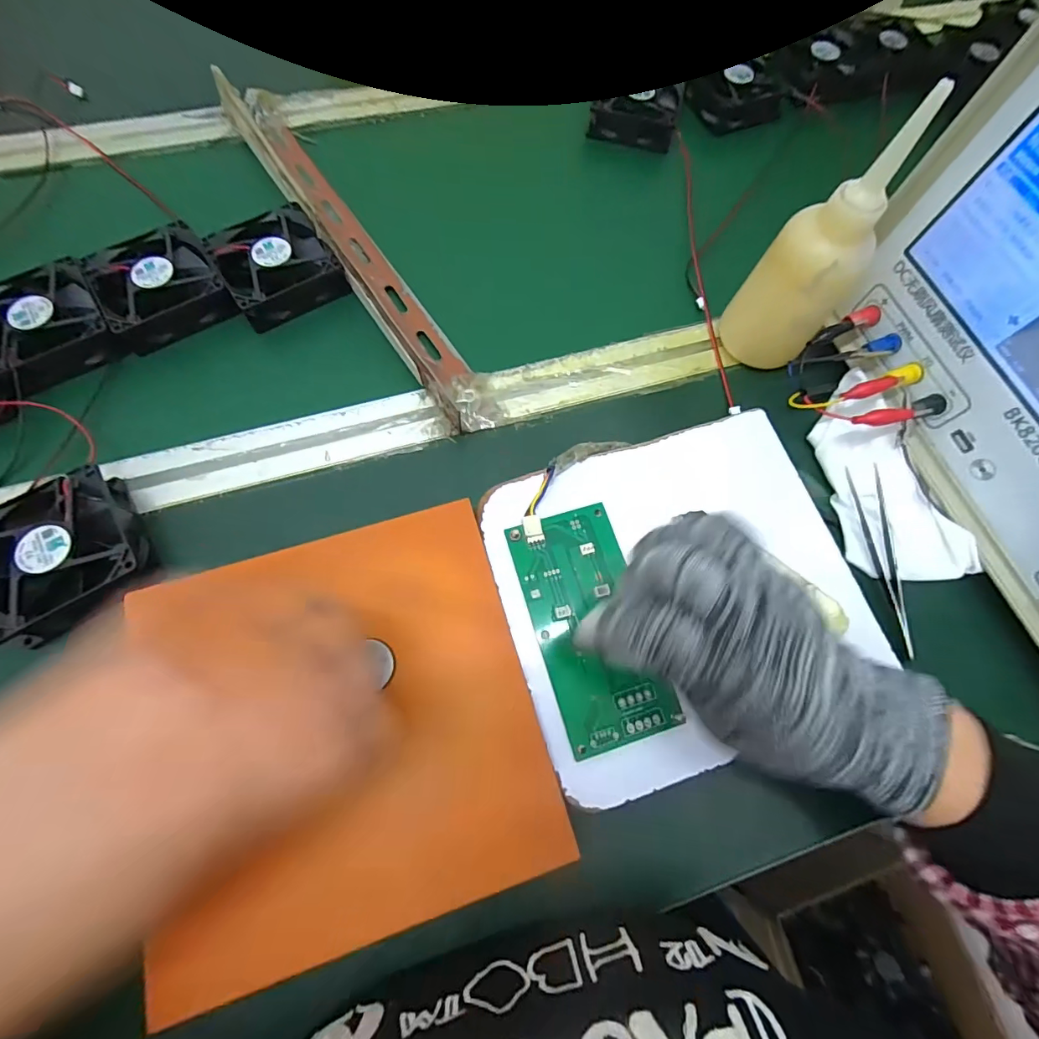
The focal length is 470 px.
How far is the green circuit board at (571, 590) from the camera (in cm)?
27.4
